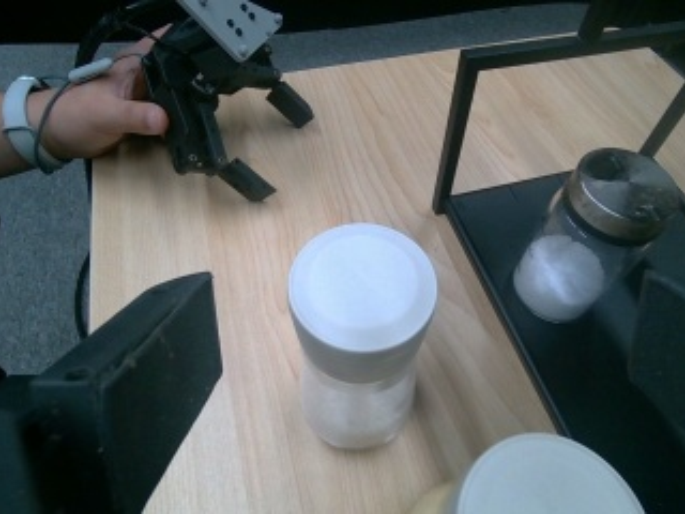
**Question:** If the white-capped jar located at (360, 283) were moved to the other side of the metal lid located at (619, 189), which way would it travel in the picture, left or right?
**Answer:** Right.

**Question:** Suppose a radar at the camera lens pinged once. Would the echo off the metal lid located at (619, 189) arrive before the echo off the round white lid located at (538, 474)?
**Answer:** No.

**Question:** If the image centre were the origin and the x-axis pointed left, would the round white lid located at (538, 474)'s x value be negative or positive?
**Answer:** Negative.

**Question:** If a radar at the camera scanned the scene, which of the round white lid located at (538, 474) or the metal lid located at (619, 189) would give the longer echo delay?
**Answer:** The metal lid.

**Question:** If the camera were centred on the metal lid located at (619, 189) and should pan to centre the white-capped jar, which pan direction would be an error, left or right?
**Answer:** Right.

**Question:** If you convert top-origin pixel y to y-up coordinates using y' = height - y, which has the smaller y', the white-capped jar or the round white lid located at (538, 474)?
**Answer:** The round white lid.

